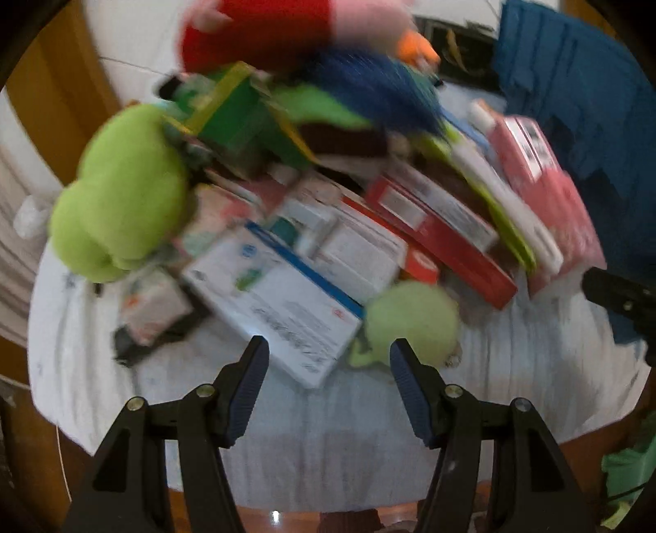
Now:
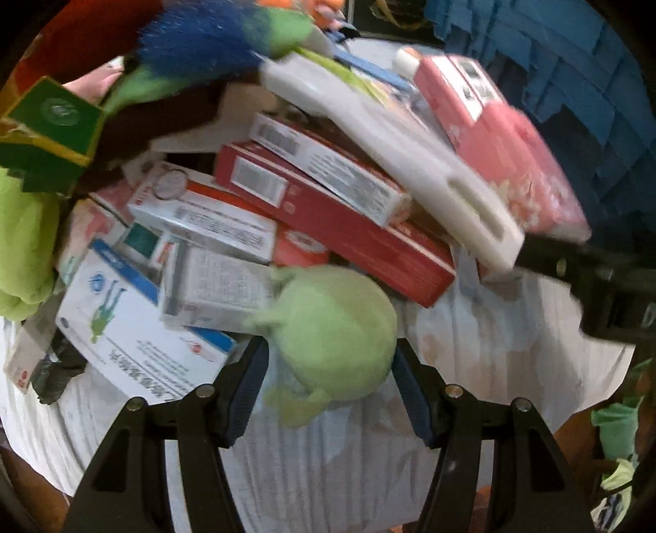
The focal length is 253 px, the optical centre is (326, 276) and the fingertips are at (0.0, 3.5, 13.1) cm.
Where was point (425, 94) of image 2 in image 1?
[496, 148]
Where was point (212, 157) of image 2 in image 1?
[355, 179]
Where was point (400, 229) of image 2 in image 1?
[490, 256]
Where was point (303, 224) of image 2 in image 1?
[432, 246]
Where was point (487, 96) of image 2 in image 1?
[543, 156]
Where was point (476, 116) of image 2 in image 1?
[536, 175]
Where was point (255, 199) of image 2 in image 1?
[397, 221]
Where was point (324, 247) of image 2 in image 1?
[436, 267]
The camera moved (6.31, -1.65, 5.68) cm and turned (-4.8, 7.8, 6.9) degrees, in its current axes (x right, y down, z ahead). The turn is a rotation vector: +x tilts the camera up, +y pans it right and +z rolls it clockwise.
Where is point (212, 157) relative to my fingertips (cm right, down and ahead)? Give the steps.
Match in image 1: (355, 179)
Lens distortion: too large to triangulate
Depth ≈ 14.4 cm
Right of the camera ≈ -7.7 cm
Down from the camera ≈ -8.0 cm
From the fingertips = (right, down, depth) − fingertips = (-7.7, -8.0, 14.4) − (0.0, 3.5, 13.1) = (-7.7, -11.5, 1.3) cm
Would the fingertips close on that exact spot? no
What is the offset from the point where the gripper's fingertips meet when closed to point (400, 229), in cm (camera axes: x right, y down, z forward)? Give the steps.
Match in image 1: (490, 256)
Lens distortion: too large to triangulate
Depth ≈ 11.7 cm
Right of the camera ≈ 3.6 cm
Down from the camera ≈ -2.2 cm
From the fingertips = (right, down, depth) − fingertips = (3.6, -2.2, 11.7) − (0.0, 3.5, 13.1) = (3.6, -5.7, -1.4) cm
Would the fingertips close on that exact spot? no
